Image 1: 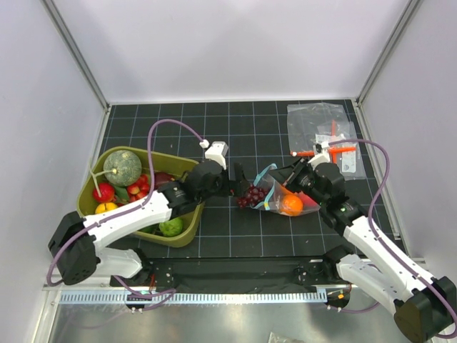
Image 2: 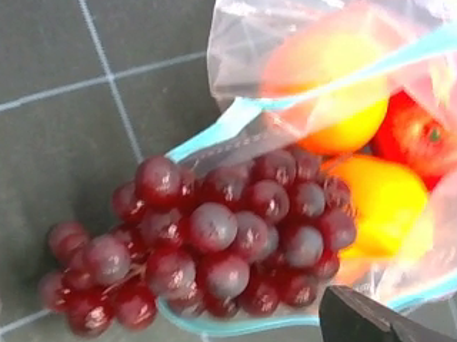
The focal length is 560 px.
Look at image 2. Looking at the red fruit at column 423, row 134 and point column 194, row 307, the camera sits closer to point column 194, row 307.
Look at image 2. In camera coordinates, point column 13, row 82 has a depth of 291 mm.
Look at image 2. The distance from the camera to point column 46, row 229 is 286 mm.
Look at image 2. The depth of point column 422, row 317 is 420 mm.
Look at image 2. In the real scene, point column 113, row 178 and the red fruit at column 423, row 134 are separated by 182 mm, point to point.
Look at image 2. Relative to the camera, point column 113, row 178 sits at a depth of 312 mm.
